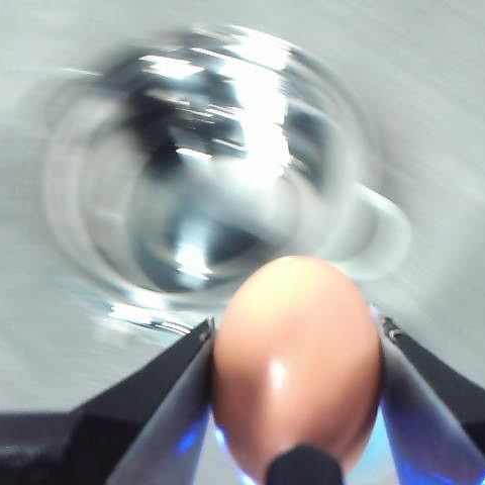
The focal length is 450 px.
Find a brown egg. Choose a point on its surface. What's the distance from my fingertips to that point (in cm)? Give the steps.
Where the fingertips would meet: at (296, 329), depth ~ 13.4 cm
Brown egg: at (296, 378), depth ~ 9.3 cm
Forward = object depth - fingertip depth = 9.3 - 13.4 = -4.1 cm
Right of the fingertips ~ 0.0 cm
Down from the fingertips ~ 0.2 cm
Straight-line distance = sqrt(forward**2 + right**2 + down**2) = sqrt((-4.1)**2 + 0.0**2 + 0.2**2) = 4.1 cm
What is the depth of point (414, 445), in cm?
9.8
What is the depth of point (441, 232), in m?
0.457
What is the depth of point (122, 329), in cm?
42.0
